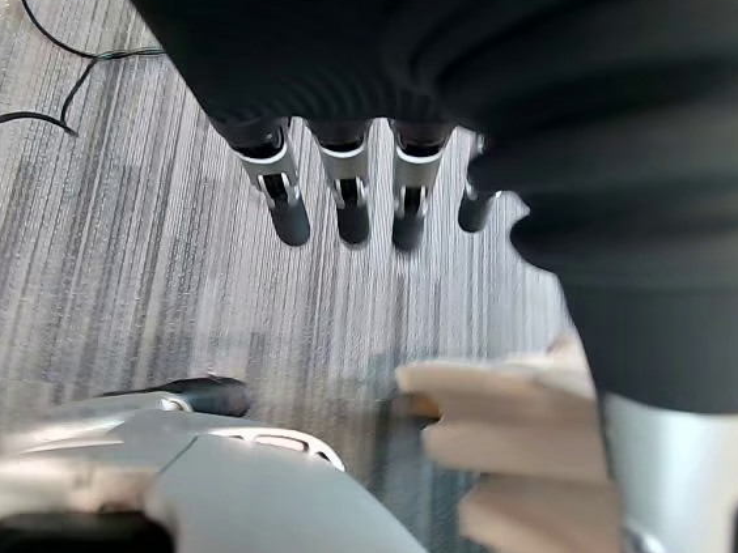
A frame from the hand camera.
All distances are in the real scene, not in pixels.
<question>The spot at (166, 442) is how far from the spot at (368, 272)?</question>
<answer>approximately 49.1 centimetres</answer>
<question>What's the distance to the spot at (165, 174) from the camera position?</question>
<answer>approximately 58.9 centimetres</answer>
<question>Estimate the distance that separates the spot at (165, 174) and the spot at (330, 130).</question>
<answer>approximately 55.4 centimetres</answer>
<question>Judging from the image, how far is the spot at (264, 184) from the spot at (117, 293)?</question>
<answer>approximately 49.3 centimetres</answer>
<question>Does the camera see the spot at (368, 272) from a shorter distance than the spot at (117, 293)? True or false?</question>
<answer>false</answer>
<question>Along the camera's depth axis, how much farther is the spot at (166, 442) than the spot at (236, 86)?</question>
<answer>approximately 8.6 centimetres</answer>
